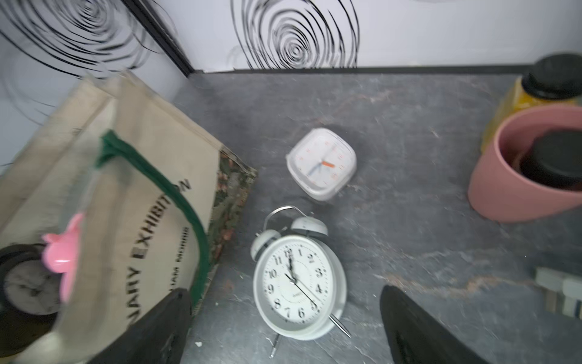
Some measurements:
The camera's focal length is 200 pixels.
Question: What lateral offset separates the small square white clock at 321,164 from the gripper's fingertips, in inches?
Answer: Something like 2 inches to the right.

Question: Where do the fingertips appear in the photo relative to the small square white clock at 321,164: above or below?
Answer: The fingertips appear below the small square white clock at 321,164 in the photo.

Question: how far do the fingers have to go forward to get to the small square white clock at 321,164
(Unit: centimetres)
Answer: It's 23 centimetres.

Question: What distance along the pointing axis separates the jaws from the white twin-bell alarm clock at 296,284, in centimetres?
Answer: Roughly 11 centimetres ahead of the tips.

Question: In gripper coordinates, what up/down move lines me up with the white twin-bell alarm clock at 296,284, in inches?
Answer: Go 5 inches down.

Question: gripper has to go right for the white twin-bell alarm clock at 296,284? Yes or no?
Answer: Yes.

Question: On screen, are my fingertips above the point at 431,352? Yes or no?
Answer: Yes.

